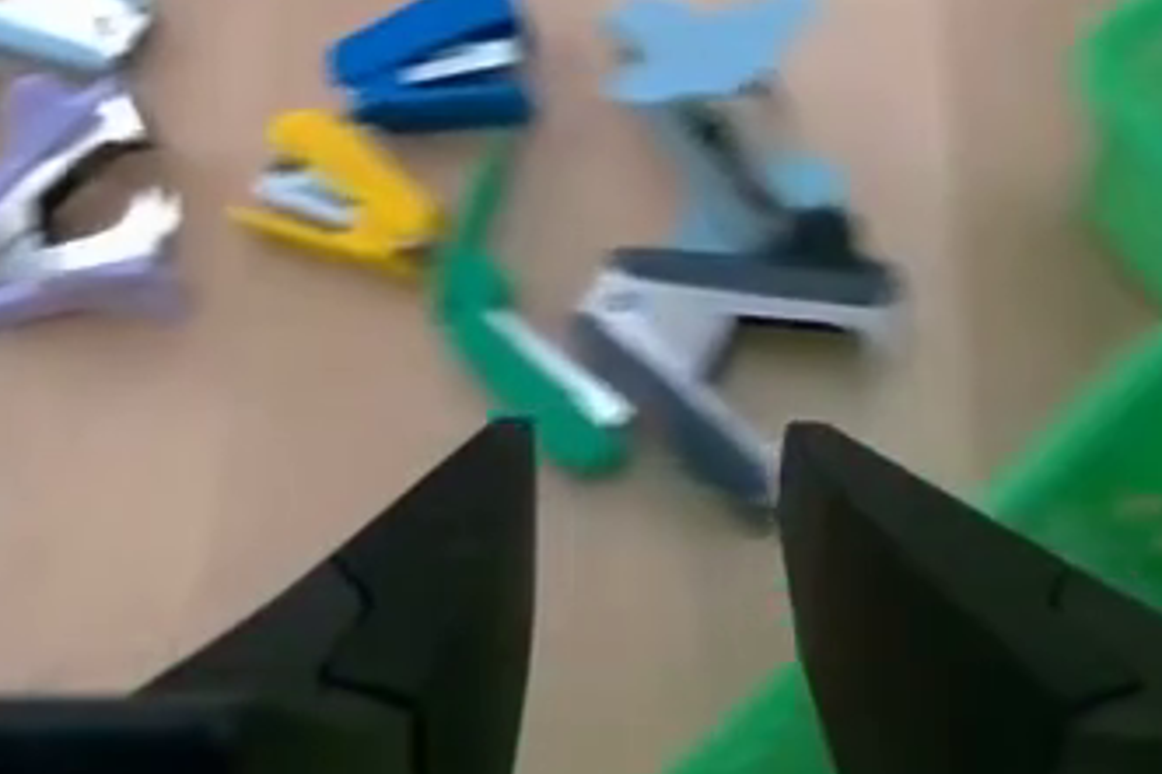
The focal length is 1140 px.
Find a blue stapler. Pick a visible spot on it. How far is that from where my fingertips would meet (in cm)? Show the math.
Where the fingertips would meet: at (676, 476), depth ≈ 10.9 cm
Blue stapler: at (425, 71), depth ≈ 22.0 cm
Forward = object depth - fingertip depth = 22.0 - 10.9 = 11.1 cm
Right of the fingertips ≈ -3.8 cm
Down from the fingertips ≈ -5.9 cm
Distance = √(forward² + right² + down²) = √(11.1² + (-3.8)² + (-5.9)²) = 13.1 cm
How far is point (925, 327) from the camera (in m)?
0.208
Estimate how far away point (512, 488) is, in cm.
8.9
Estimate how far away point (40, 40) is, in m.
0.233
